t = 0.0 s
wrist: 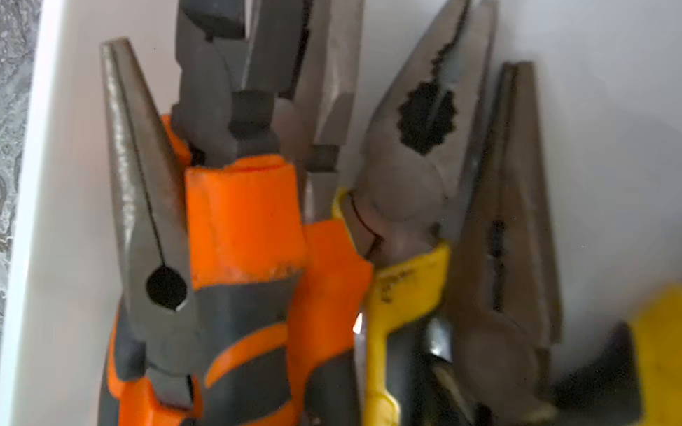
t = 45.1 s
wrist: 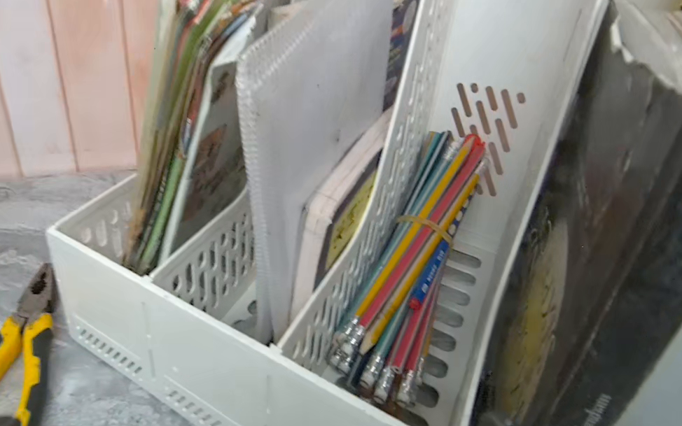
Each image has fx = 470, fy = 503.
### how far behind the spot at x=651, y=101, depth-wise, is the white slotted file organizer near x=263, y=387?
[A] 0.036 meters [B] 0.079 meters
B

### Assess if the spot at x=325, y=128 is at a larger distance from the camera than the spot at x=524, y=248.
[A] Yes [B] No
B

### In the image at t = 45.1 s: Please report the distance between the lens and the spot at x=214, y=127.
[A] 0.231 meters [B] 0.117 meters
A

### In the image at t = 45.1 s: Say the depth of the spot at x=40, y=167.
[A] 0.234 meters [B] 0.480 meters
B

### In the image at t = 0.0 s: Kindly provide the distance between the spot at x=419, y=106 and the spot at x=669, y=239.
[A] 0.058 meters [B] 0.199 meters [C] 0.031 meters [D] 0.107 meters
A

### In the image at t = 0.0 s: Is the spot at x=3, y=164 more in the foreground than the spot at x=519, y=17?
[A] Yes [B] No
B

